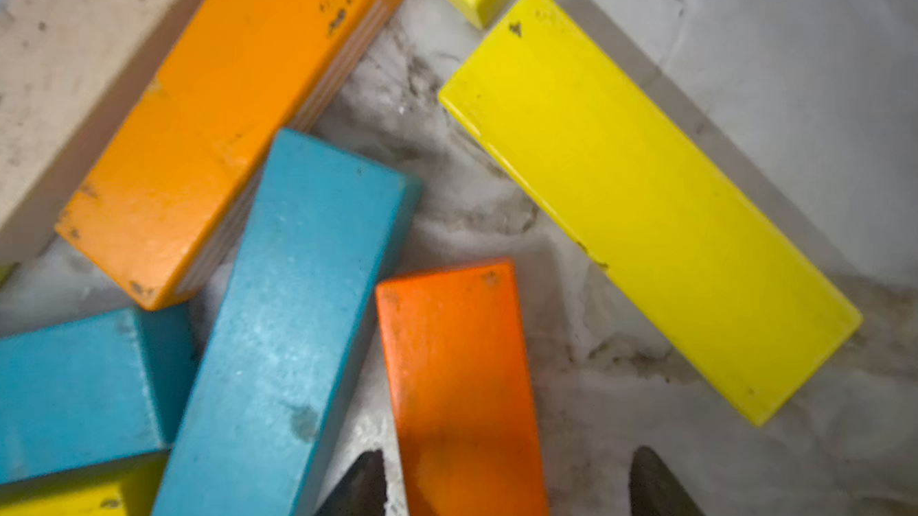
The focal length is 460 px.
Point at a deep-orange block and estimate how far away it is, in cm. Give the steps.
Position in the image: (466, 411)
Endpoints: (401, 463), (539, 443)
Size in the image = √((539 - 401)² + (463 - 443)²) = 139 px
Real size ≈ 2.8 cm
Depth = focal length × real size / size in the image = 460 × 2.8 / 139 = 9.3 cm
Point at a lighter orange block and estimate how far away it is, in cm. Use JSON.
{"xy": [230, 90], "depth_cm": 9.5}
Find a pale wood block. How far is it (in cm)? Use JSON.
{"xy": [50, 55], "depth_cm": 9.7}
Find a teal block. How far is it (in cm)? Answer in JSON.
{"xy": [286, 348], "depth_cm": 9.5}
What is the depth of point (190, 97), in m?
0.10
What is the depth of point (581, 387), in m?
0.11
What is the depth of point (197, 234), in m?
0.10
